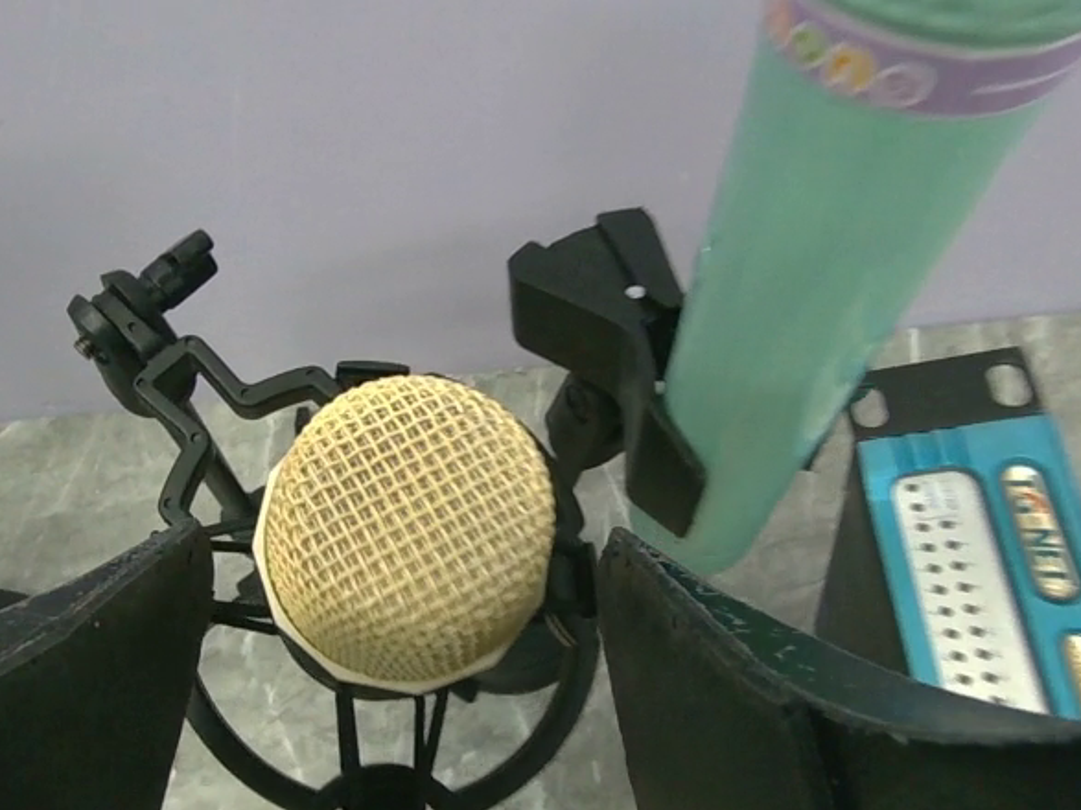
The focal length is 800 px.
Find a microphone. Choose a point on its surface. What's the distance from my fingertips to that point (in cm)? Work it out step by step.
Where the fingertips would meet: at (403, 540), depth ≈ 14.9 cm
Microphone: at (407, 514), depth ≈ 12.1 cm
Ahead = object depth - fingertip depth = 12.1 - 14.9 = -2.8 cm
Right of the fingertips ≈ 0.2 cm
Down from the fingertips ≈ -0.7 cm
Distance = √(ahead² + right² + down²) = √((-2.8)² + 0.2² + (-0.7)²) = 2.9 cm
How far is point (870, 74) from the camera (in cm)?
8.5
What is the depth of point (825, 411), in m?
0.142
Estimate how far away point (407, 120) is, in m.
0.330
